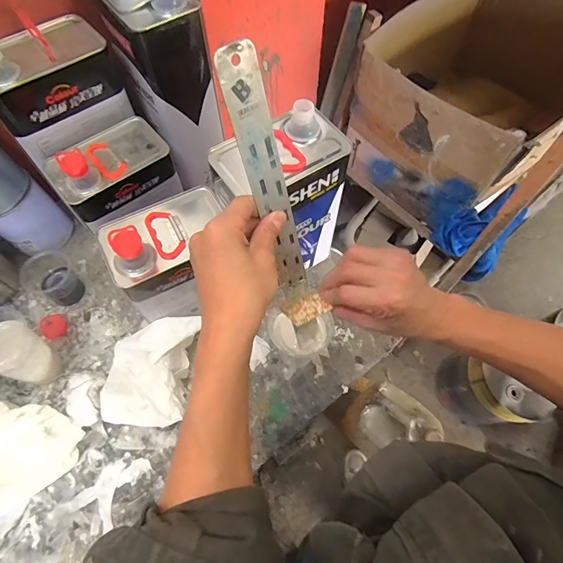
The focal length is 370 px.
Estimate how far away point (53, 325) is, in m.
0.62
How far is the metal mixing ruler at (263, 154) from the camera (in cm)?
33.1
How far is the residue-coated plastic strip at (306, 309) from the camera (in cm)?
37.8
